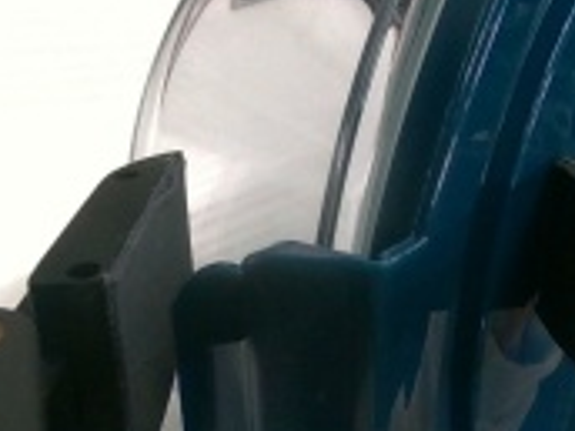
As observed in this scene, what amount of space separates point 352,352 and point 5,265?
13.27 inches

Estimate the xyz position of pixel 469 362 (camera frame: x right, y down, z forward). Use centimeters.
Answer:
(2.5, 2.0, 9.9)

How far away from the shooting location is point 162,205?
0.317 feet

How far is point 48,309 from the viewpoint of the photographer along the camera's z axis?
77 mm

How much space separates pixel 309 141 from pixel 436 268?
1.15 inches

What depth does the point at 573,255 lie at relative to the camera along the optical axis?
0.324 feet

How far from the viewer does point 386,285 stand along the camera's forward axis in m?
0.08

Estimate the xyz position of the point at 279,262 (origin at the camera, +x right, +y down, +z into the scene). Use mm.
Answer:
(-1, 5, 82)

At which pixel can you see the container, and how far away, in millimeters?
[516, 128], 94 millimeters

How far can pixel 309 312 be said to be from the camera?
0.270 ft

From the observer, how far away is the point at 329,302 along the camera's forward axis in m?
0.08

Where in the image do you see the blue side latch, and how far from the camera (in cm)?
(315, 392), 8.5 cm

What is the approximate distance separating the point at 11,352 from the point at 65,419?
1.1 centimetres

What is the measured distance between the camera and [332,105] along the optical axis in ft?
0.34

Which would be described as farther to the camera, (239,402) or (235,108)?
(235,108)

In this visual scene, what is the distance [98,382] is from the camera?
0.258 ft

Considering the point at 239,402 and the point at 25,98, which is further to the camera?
the point at 25,98

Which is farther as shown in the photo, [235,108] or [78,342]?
[235,108]

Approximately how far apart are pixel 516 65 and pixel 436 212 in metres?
0.02
